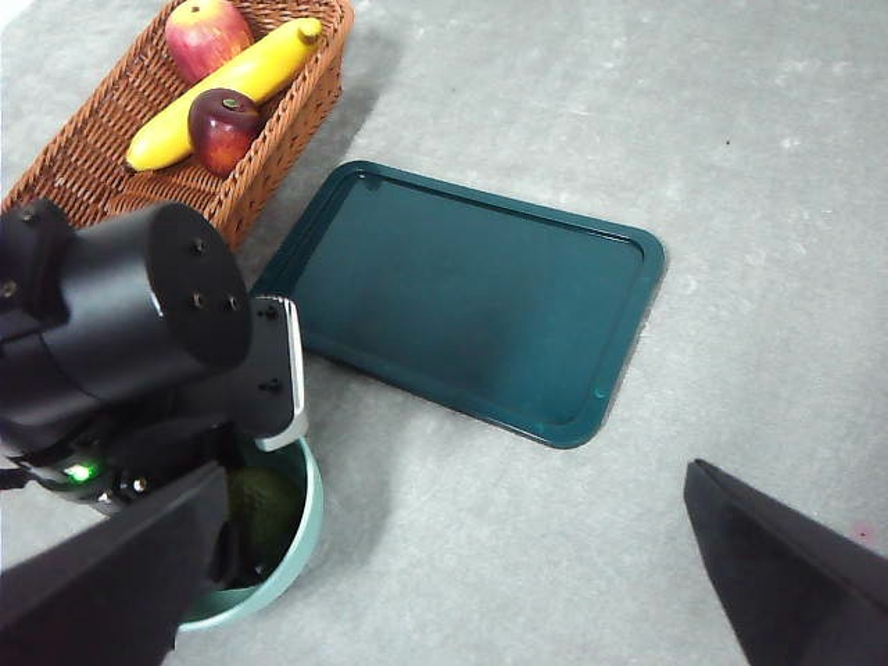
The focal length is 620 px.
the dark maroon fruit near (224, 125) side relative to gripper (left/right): Left
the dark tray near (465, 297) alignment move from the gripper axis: Right by 0.7 centimetres, down by 6.2 centimetres
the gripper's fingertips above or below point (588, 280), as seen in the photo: Below
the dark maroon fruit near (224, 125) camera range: 46.5 centimetres
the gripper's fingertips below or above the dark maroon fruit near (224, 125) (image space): Below
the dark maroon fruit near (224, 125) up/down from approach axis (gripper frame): Up by 4.6 centimetres
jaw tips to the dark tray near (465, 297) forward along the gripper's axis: 30.4 centimetres
